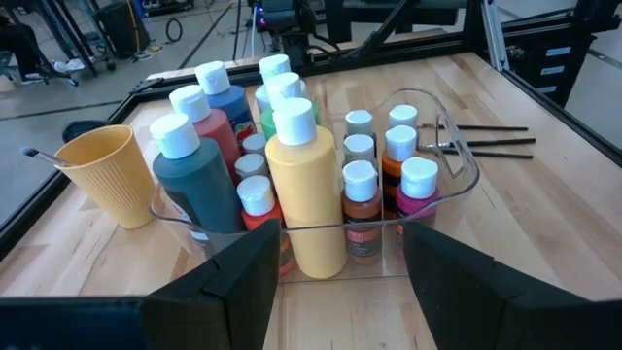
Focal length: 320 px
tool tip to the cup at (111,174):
32cm
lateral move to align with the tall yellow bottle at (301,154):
Left 2cm
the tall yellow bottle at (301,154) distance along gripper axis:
10cm
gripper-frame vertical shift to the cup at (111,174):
Down 5cm
